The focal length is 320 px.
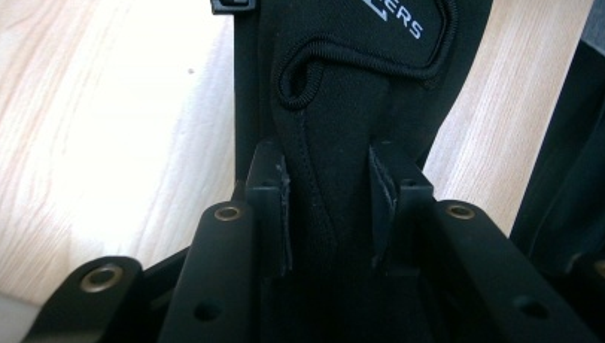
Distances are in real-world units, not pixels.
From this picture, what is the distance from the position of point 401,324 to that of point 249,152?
0.080 meters

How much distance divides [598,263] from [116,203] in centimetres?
22.4

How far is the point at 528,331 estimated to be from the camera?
0.149 feet

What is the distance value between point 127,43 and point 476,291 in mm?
239

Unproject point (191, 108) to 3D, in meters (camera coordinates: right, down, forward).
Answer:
(-0.072, -0.041, 0.210)

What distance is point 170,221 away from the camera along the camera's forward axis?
0.203m

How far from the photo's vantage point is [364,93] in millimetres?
98

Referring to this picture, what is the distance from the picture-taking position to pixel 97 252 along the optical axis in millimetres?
200

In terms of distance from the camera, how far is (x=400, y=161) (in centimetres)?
9.1

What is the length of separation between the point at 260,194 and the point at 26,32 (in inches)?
9.31

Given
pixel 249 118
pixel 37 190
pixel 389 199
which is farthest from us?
pixel 37 190

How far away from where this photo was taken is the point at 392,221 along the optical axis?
0.270ft

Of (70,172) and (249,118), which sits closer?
(249,118)

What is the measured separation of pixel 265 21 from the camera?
10.4 cm

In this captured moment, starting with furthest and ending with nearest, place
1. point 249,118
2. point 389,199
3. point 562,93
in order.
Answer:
point 562,93
point 249,118
point 389,199

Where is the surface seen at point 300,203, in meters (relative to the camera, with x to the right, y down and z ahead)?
(-0.001, 0.010, 0.098)

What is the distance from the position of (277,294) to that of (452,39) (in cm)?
9.9

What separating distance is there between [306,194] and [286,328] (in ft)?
0.149

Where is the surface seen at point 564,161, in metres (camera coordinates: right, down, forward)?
(0.194, -0.007, 0.238)

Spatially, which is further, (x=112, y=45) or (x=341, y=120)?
(x=112, y=45)

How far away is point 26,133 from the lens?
8.06 inches

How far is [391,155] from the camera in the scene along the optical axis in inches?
3.72

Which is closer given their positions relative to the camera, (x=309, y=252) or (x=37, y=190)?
(x=309, y=252)
